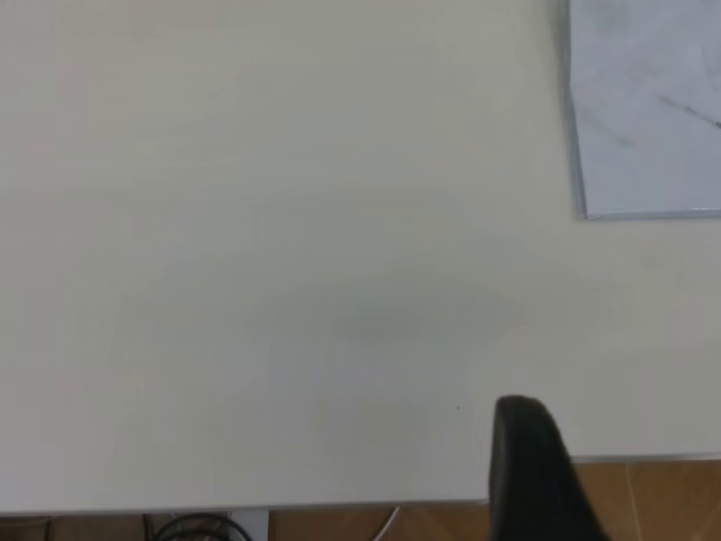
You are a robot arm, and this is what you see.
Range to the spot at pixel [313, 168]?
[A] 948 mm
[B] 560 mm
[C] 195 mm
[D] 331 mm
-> [B] 560 mm
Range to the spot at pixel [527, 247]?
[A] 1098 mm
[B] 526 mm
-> [B] 526 mm
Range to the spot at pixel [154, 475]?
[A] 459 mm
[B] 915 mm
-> [A] 459 mm
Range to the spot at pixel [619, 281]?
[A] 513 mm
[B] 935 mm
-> [A] 513 mm
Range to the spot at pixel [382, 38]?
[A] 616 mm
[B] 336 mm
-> [A] 616 mm
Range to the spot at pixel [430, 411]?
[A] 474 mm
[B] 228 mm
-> [A] 474 mm
